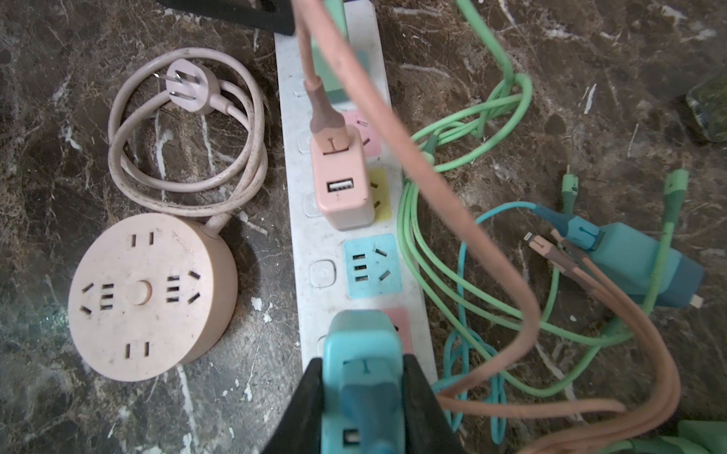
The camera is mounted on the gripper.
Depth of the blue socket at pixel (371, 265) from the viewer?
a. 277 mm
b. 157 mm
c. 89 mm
b
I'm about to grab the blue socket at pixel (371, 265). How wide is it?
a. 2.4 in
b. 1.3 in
b
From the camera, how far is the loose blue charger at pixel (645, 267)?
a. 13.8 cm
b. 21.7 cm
a
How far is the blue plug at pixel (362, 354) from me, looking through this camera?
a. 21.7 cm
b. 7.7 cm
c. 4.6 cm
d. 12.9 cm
b
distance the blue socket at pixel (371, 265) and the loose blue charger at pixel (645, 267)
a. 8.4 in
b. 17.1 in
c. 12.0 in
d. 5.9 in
d
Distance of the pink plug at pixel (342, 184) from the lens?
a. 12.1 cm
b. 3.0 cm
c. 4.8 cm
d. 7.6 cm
a
